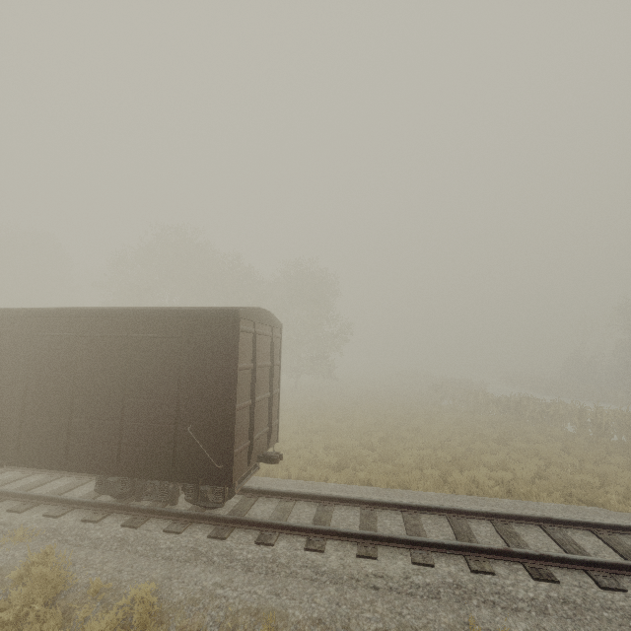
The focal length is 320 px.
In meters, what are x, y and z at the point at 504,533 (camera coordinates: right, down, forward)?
(4.14, 4.79, 6.92)

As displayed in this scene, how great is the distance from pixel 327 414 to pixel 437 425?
6793 millimetres

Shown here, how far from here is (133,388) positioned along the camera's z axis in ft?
23.2

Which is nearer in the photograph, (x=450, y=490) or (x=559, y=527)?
(x=559, y=527)

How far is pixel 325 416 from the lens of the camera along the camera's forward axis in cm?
2078

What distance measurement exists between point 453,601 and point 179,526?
5.53 m

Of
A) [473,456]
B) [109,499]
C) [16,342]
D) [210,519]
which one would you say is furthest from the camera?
[473,456]

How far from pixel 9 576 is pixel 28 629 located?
1455 mm

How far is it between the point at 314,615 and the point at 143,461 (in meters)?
4.43

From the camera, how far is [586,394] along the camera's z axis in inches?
1312

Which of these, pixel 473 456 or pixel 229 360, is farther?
pixel 473 456

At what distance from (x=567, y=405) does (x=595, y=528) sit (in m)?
17.5

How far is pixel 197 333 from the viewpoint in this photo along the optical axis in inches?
274

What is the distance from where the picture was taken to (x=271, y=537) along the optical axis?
260 inches

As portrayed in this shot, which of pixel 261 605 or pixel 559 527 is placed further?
pixel 559 527

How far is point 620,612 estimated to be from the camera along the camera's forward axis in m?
5.00

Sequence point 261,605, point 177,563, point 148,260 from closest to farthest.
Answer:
point 261,605 < point 177,563 < point 148,260

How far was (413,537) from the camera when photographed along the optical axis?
6.39m

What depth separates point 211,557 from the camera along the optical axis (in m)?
6.14

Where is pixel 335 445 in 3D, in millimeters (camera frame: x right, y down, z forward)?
(929, 5962, 14508)
